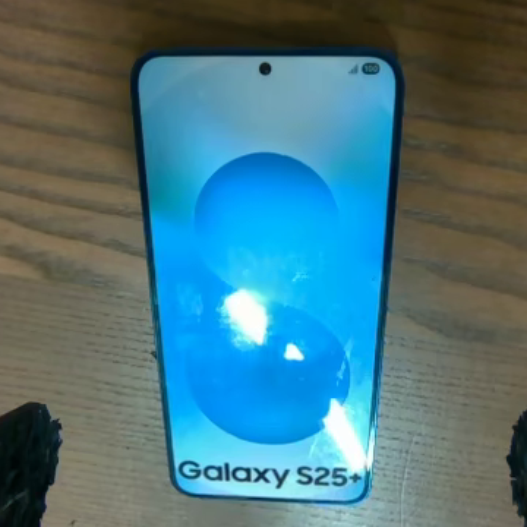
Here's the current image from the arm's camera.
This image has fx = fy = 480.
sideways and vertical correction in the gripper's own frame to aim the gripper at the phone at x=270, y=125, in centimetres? left by 0.4 / up by 4.9
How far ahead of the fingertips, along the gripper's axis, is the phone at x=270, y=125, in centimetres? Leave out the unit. 6.6
